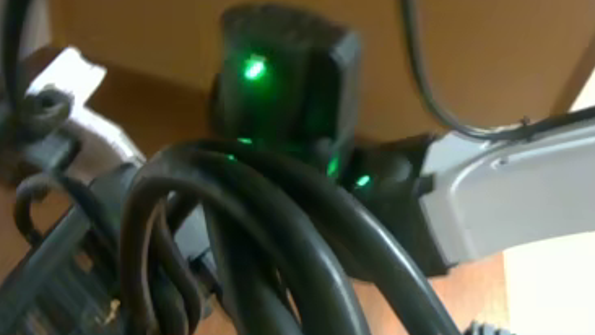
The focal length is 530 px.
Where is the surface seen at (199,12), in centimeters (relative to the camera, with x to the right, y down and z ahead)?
(-14.9, -24.3, 87.0)

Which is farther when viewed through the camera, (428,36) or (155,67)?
(155,67)

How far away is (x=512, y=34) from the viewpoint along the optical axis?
0.738 metres

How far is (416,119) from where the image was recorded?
86.3 centimetres

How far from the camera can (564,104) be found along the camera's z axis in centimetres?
76.5

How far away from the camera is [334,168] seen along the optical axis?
0.291m

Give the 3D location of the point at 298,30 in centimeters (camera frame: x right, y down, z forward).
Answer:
(0.2, -6.7, 26.3)

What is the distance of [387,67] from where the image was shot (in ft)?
2.710

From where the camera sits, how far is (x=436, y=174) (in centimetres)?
26.9

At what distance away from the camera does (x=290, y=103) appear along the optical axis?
10.35 inches

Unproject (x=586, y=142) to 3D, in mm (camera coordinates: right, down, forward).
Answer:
(135, -12, 231)

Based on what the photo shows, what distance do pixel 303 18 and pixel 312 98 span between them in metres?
0.045

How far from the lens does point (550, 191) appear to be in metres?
0.246

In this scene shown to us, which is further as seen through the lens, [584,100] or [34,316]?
[584,100]

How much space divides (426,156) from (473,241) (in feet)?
0.175

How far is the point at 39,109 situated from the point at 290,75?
10.9cm

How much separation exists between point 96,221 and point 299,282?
0.151m

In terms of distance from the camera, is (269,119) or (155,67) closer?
(269,119)

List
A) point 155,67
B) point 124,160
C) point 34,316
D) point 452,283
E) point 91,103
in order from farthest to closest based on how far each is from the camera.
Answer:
1. point 155,67
2. point 91,103
3. point 452,283
4. point 124,160
5. point 34,316

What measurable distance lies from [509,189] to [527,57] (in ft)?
1.890

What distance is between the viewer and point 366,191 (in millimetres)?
286

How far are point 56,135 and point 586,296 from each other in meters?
2.140

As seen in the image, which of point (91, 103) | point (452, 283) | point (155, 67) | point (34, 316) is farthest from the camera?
point (155, 67)
